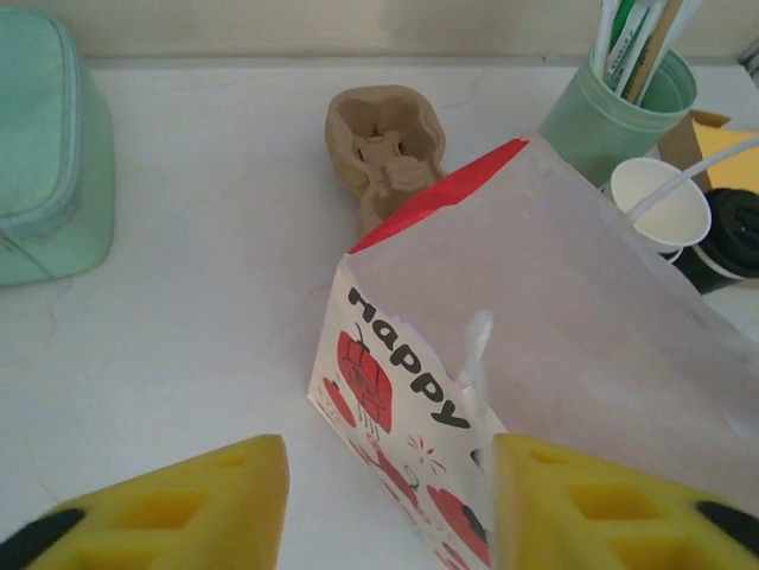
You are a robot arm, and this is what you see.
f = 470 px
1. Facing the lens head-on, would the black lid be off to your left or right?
Left
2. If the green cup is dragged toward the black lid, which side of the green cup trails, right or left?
Left
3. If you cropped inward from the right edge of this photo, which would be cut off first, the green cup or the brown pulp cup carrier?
The green cup
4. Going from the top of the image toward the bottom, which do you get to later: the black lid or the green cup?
The black lid
